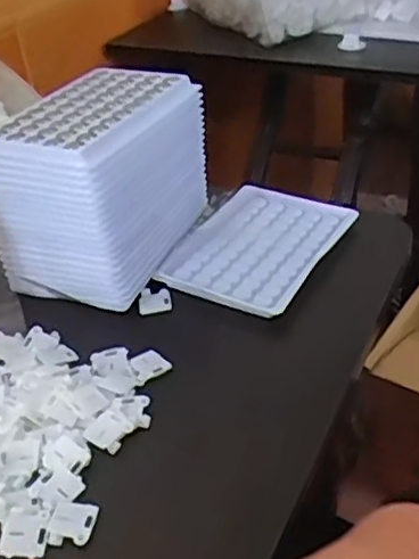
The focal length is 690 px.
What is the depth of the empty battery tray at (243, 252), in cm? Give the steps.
Edge pixels: (153, 279), (357, 212)
Real size ≈ 15.2 cm
Size in the image = sqrt((357 - 153)^2 + (279 - 212)^2) = 215 px
Depth = focal length * real size / size in the image = 690 * 15.2 / 215 = 48.8 cm
